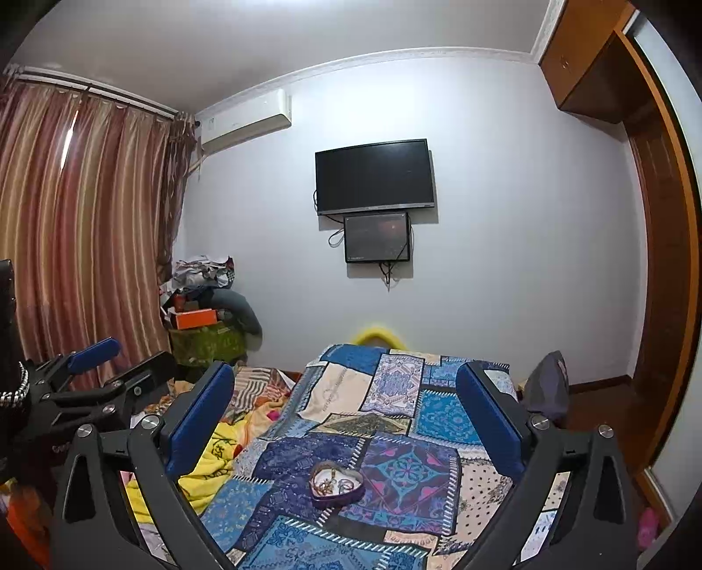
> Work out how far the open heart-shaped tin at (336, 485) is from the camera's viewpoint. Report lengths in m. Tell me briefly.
Roughly 0.40m from the viewpoint.
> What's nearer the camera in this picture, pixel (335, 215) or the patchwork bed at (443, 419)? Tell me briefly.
It's the patchwork bed at (443, 419).
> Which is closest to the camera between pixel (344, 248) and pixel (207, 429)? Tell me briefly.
That would be pixel (207, 429).
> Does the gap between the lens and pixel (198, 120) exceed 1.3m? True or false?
True
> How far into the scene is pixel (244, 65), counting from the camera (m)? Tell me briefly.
Roughly 1.48m from the viewpoint.
